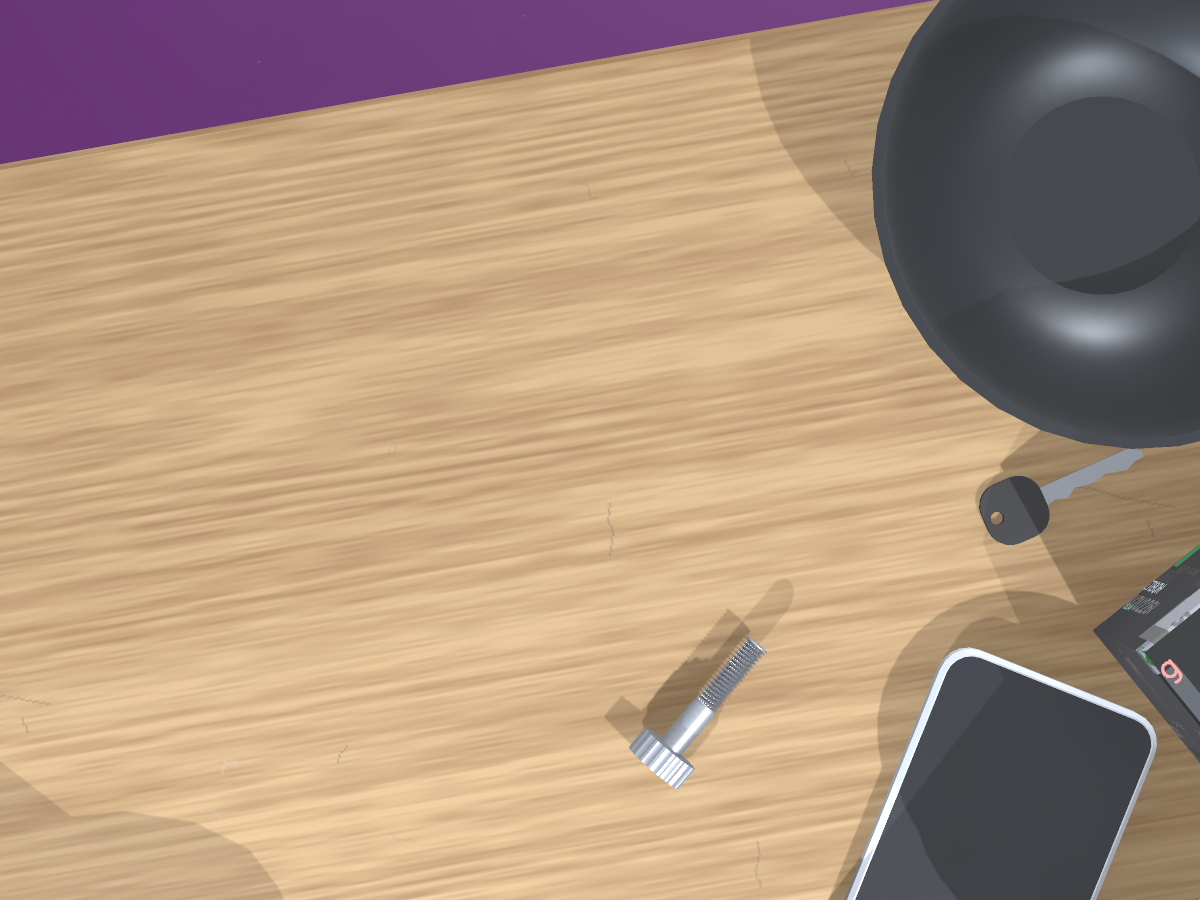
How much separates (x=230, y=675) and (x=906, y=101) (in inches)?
10.34

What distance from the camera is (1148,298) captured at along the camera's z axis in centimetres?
79.1

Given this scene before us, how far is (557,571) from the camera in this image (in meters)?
0.80

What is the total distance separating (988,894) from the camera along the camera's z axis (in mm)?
791

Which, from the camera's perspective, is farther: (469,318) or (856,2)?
(856,2)

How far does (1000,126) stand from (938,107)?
27 millimetres

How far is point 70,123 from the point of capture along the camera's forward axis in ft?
5.00

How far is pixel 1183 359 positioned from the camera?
0.78 m

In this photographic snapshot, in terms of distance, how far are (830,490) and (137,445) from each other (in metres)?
0.21

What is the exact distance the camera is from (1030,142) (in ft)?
2.60

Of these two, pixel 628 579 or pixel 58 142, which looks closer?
pixel 628 579

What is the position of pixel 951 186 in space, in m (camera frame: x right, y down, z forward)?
(0.104, -0.078, 0.784)

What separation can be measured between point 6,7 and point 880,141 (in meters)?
0.91

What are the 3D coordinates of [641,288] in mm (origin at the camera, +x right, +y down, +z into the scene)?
(12, -48, 796)

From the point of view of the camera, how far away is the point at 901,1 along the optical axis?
4.992ft

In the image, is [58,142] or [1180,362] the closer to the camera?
[1180,362]

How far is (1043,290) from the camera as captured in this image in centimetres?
79.1
